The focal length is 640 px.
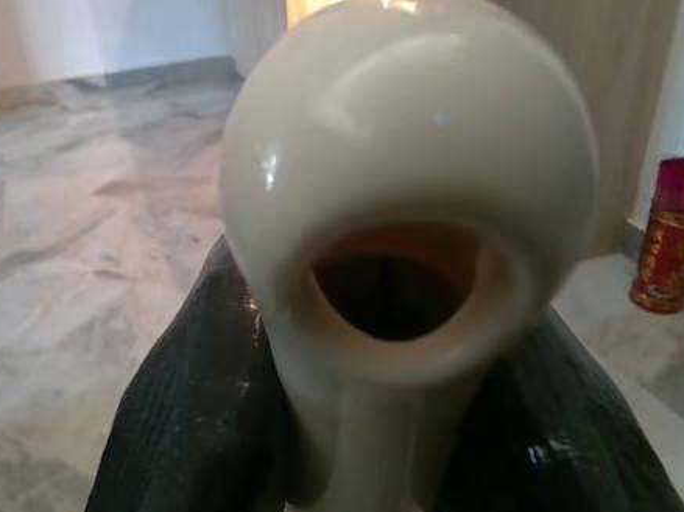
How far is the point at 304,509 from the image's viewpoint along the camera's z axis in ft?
0.257

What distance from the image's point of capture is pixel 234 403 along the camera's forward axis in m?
0.059

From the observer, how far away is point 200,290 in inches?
3.35

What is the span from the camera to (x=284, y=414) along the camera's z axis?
6.5 cm

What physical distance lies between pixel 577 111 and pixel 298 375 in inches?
1.33

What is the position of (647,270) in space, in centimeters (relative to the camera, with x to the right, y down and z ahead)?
(58.3, 2.5, 124.9)

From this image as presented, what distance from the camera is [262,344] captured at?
64 millimetres

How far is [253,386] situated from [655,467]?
38mm

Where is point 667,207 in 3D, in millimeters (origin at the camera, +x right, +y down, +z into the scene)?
(586, -89, 1170)

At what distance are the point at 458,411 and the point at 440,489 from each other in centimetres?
1.7

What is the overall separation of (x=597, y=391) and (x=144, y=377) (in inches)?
1.82

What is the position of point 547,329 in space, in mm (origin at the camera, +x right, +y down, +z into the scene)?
(22, 8, 70)

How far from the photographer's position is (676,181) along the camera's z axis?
1149 mm

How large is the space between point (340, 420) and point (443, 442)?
12 millimetres

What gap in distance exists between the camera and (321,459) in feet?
0.222

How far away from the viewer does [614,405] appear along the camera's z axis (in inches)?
2.56

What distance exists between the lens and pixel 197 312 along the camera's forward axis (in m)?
0.074
